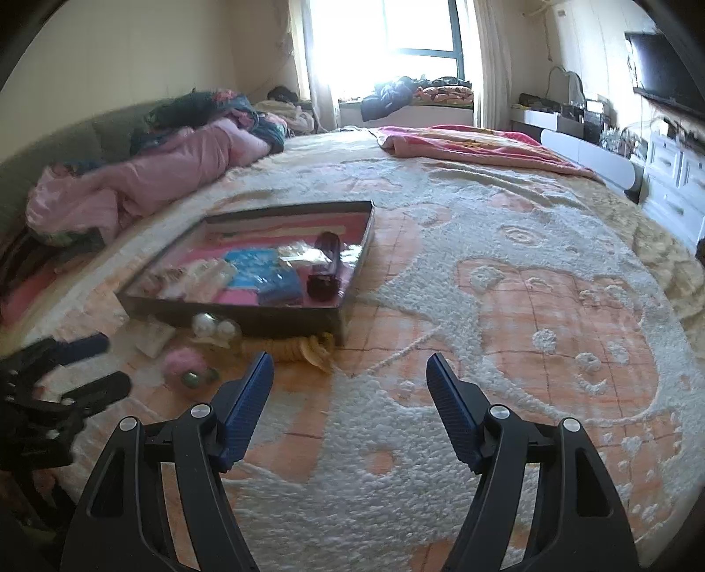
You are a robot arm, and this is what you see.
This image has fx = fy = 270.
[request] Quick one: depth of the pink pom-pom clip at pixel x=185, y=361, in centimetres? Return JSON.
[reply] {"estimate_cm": 16.6}
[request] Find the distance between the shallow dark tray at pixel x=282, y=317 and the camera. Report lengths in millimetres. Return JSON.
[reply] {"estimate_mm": 200}
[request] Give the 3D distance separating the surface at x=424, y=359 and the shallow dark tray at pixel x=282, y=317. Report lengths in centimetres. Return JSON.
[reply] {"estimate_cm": 11.0}
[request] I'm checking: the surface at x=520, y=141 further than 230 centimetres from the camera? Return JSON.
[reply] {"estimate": false}
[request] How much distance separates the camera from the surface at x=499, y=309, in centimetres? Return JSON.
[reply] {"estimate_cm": 21.9}
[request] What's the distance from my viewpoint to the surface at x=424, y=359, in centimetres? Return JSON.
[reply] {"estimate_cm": 18.9}
